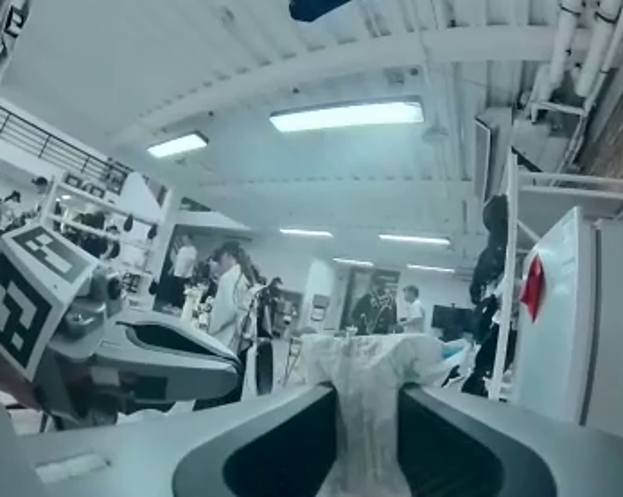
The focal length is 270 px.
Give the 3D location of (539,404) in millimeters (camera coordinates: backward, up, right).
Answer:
(-420, -360, 494)

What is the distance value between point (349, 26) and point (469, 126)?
1278mm

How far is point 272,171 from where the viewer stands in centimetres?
398.8

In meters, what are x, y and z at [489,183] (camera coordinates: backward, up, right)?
(-2.177, 0.636, 1.656)

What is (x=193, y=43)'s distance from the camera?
189.4 cm

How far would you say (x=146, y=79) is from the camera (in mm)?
2438

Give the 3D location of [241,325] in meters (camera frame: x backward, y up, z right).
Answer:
(-1.893, -0.535, -0.501)

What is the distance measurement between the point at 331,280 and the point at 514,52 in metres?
3.940

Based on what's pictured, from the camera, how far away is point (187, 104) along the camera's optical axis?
2.549 meters

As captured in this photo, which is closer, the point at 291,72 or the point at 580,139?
the point at 580,139

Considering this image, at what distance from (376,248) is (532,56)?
3.421 metres

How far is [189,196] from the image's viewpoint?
4.653 meters

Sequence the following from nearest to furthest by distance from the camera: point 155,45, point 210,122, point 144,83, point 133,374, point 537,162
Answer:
point 133,374
point 537,162
point 155,45
point 144,83
point 210,122

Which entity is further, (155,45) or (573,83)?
(155,45)

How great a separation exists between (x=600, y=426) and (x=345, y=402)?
591 millimetres

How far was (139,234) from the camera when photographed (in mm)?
4312

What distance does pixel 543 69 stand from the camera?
3.291 feet

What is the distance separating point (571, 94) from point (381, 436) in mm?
1863

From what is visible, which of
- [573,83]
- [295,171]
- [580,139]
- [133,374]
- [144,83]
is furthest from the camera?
[295,171]

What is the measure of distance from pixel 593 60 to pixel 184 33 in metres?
2.661

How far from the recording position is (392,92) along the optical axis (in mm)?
1925

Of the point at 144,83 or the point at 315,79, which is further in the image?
the point at 144,83

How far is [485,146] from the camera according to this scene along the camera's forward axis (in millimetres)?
1721
